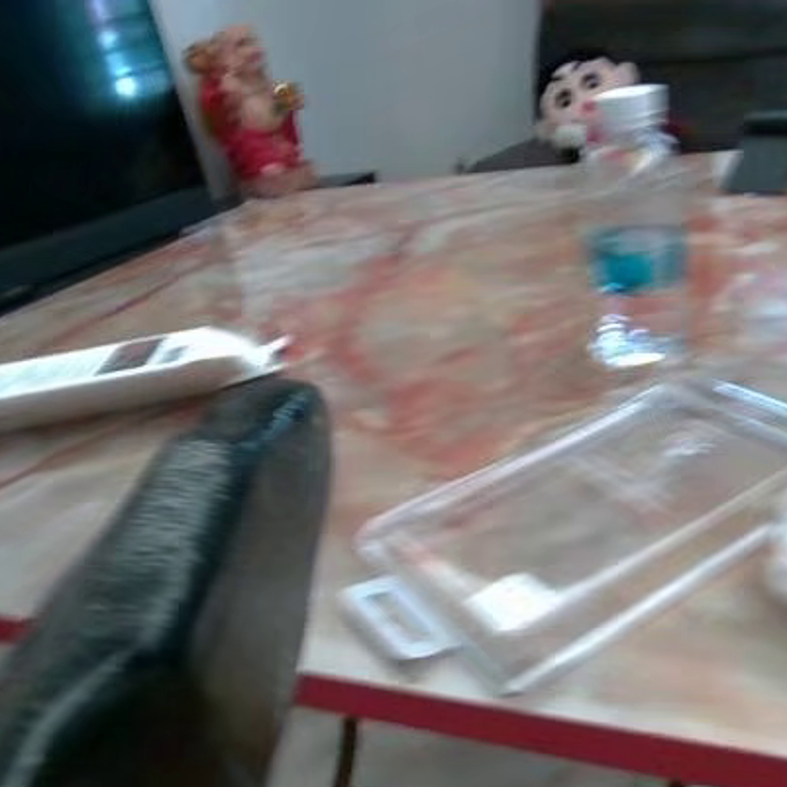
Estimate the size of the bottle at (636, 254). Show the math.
Real span ≈ 13.4 cm
Endpoints: (630, 87), (640, 364)
Apparent span = √((640 − 630)² + (364 − 87)²) = 277 px
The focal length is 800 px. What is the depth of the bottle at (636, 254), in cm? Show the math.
Distance = focal length × real span / apparent span = 800 × 13.4 / 277 = 38.7 cm
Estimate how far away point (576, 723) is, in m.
0.23
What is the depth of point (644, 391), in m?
0.39
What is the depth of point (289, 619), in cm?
7.7
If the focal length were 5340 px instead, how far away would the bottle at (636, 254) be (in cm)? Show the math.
Distance = focal length × real span / apparent span = 5340 × 13.4 / 277 = 258.3 cm
